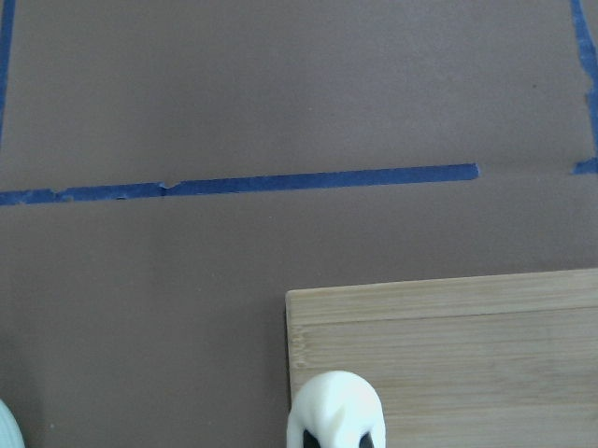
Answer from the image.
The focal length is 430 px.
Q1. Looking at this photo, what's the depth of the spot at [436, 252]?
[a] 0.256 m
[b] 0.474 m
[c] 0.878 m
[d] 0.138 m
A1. [a]

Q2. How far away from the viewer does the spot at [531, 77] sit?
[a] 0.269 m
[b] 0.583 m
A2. [a]

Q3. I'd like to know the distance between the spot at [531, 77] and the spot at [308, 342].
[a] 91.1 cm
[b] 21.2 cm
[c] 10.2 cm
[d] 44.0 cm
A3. [b]

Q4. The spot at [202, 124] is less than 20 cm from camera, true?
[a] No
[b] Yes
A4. [a]

